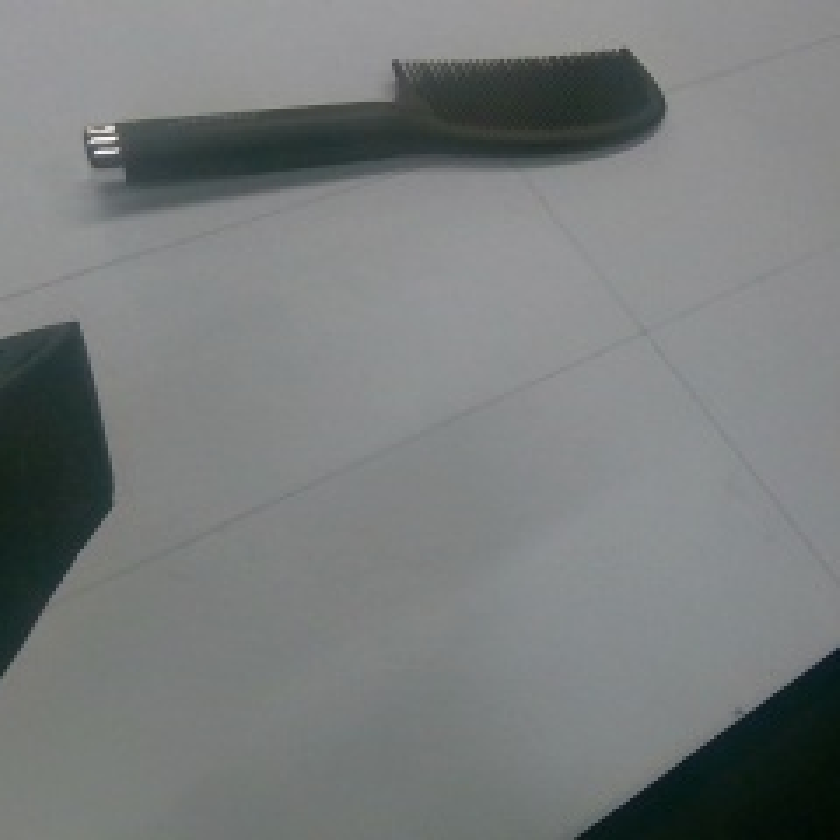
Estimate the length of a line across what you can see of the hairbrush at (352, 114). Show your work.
True size ≈ 21.4 cm
Endpoints: (84, 134), (660, 93)
Size in pixels = √((660 − 84)² + (134 − 93)²) = 577 px
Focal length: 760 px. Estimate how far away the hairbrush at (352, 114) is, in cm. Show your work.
Depth = focal length × true size ÷ size in pixels = 760 × 21.4 ÷ 577 = 28.2 cm
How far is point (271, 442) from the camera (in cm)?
21.3
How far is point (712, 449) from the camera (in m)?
0.233
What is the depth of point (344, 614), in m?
0.194
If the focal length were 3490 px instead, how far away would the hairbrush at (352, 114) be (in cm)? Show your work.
Depth = focal length × true size ÷ size in pixels = 3490 × 21.4 ÷ 577 = 129.4 cm
